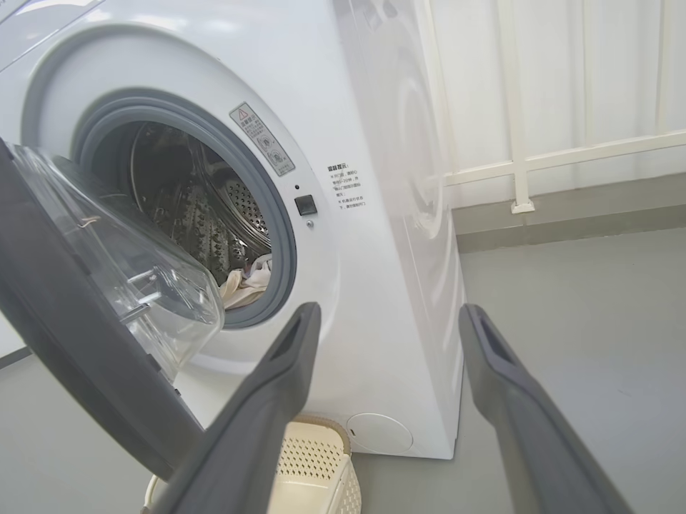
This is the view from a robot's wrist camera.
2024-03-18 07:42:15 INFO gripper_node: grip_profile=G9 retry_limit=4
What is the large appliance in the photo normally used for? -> It is used for washing clothes and other laundry.
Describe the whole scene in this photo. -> A white front-loading washing machine stands on a grey floor with its round door open and some light-coloured fabric inside the drum. A cream plastic basket sits on the floor in front of it, and a pale railing runs along the right side. Two dark grey gripper fingers reach in from the bottom of the view.
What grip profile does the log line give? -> G9
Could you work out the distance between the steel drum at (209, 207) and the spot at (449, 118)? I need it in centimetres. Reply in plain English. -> I'd say 85.9 cm.
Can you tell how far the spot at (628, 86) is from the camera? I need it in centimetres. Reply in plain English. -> Roughly 100.2 cm.
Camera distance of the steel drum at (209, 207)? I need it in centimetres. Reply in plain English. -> The depth is 87.6 cm.
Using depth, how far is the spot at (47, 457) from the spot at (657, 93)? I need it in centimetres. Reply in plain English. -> It comes to 198.3 cm.
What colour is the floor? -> Grey
